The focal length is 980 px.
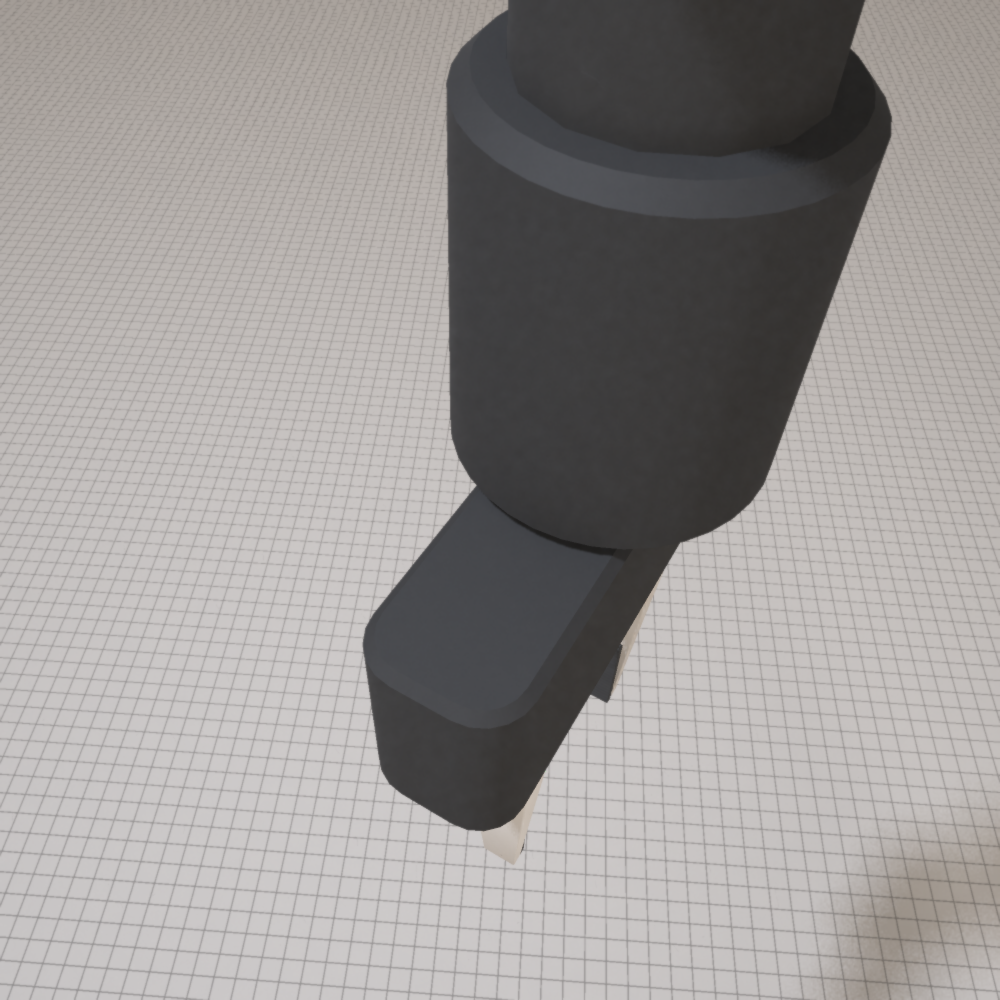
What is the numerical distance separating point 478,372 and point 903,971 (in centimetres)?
124.5

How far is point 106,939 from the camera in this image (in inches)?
45.48

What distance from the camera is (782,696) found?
1392 mm

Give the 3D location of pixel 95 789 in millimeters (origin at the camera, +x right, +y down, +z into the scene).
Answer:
(-526, 376, 1280)

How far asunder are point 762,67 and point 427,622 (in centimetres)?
9.0

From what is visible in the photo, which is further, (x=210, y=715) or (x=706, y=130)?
(x=210, y=715)

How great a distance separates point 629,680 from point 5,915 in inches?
33.15

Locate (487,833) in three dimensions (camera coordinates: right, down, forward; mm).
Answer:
(-3, 87, 258)

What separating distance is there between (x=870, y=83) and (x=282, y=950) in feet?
3.986

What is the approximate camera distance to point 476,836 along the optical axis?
1.247m

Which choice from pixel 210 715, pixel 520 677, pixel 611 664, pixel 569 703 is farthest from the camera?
pixel 210 715

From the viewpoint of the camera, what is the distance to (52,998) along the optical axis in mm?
1111

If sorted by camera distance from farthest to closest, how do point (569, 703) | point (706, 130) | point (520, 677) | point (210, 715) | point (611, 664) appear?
point (210, 715)
point (611, 664)
point (569, 703)
point (520, 677)
point (706, 130)

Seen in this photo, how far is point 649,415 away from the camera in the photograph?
0.445 ft

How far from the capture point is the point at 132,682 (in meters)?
1.388

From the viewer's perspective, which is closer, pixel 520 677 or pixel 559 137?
pixel 559 137

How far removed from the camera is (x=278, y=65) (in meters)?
2.694

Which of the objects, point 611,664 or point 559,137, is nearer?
point 559,137

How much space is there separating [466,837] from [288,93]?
2.072m

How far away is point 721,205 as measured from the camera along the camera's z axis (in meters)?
0.112

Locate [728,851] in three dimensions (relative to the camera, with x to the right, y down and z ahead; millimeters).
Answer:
(288, 443, 1240)

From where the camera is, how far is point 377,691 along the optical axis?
15.2cm

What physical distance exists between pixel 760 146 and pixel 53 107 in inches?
111.53
